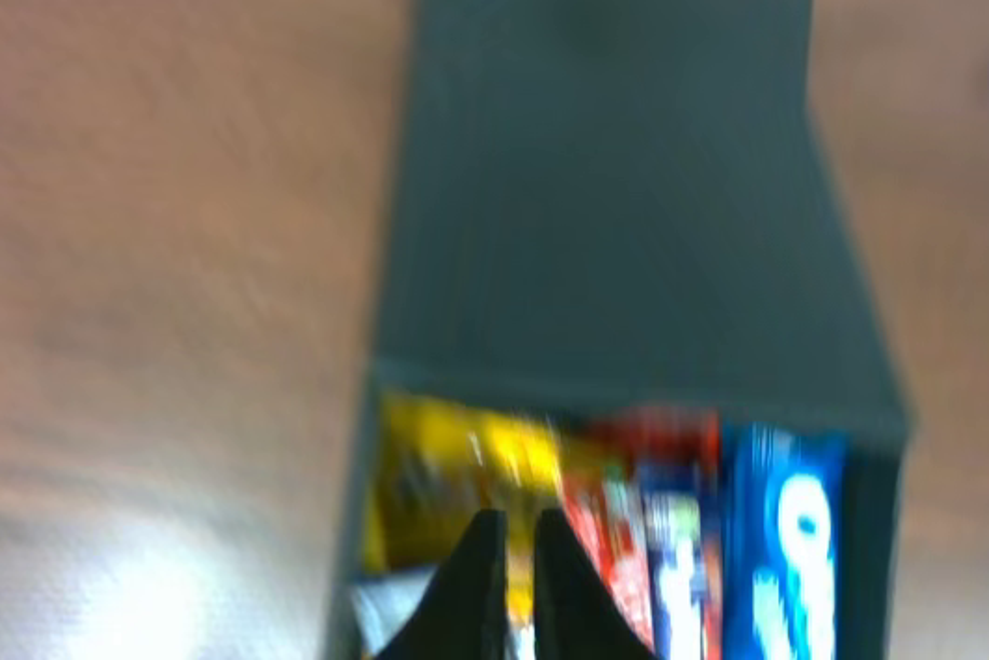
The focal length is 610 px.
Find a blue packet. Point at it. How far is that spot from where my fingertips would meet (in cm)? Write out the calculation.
Where the fingertips would meet: pixel (508, 538), depth ≈ 9.5 cm
Blue packet: pixel (785, 467), depth ≈ 22.5 cm
Ahead = object depth - fingertip depth = 22.5 - 9.5 = 13.0 cm
Right of the fingertips ≈ 10.2 cm
Down from the fingertips ≈ 1.9 cm
Total distance = √(ahead² + right² + down²) = √(13.0² + 10.2² + 1.9²) = 16.6 cm
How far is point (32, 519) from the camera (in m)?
0.222
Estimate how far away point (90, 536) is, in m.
0.226
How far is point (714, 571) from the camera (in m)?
0.217
